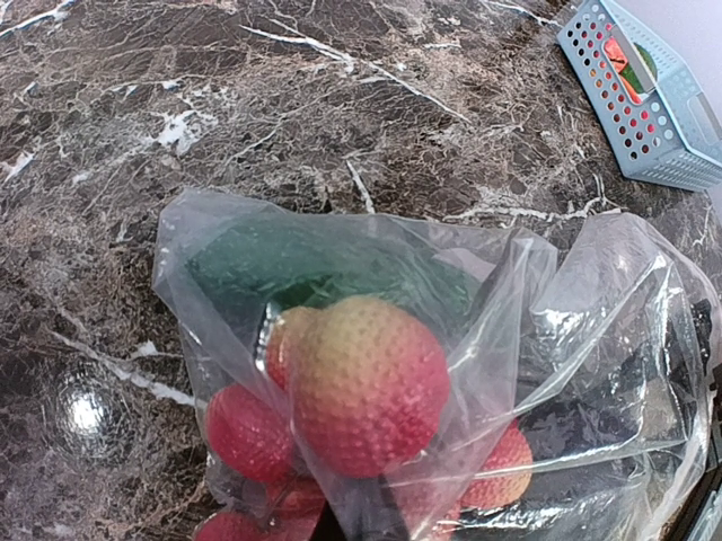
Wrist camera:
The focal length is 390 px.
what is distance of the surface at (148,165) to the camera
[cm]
17.1 centimeters

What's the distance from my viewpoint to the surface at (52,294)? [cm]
14.0 centimeters

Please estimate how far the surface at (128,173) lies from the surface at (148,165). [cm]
1.1 centimeters

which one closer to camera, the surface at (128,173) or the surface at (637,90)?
The surface at (128,173)

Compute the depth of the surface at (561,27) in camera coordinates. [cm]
38.0 centimeters

